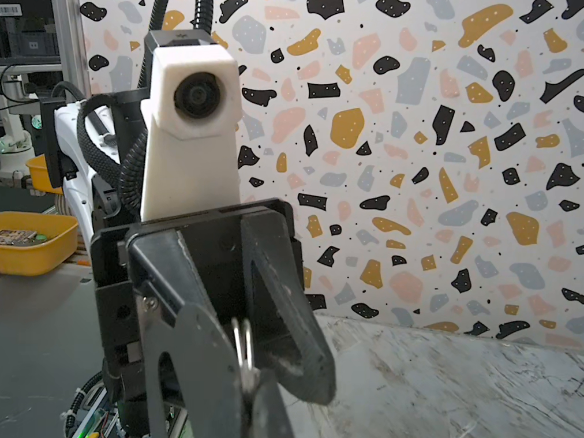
- the point at <275, 62> vs the point at <199, 57> nearer: The point at <199, 57>.
- depth to the point at <279, 12>: 23.6 inches.
- the point at <286, 30> observed depth: 24.0 inches.
